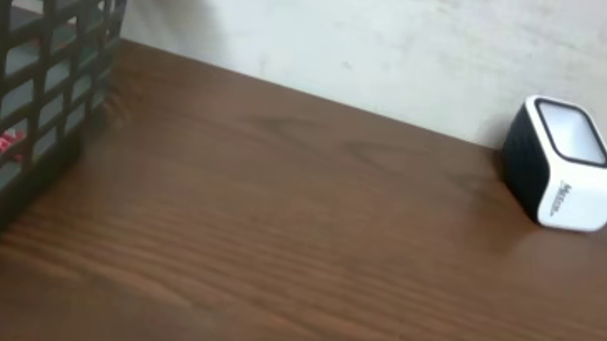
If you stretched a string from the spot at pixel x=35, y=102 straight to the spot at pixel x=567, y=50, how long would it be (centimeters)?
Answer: approximately 51.5 cm
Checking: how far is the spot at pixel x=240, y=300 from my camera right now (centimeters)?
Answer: approximately 33.1 cm
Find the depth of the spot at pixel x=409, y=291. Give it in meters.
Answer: approximately 0.375 m
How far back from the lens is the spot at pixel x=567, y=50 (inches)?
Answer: approximately 22.3 in
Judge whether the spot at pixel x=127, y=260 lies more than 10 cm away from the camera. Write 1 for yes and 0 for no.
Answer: 1
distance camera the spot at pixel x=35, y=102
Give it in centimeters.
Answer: approximately 28.6 cm
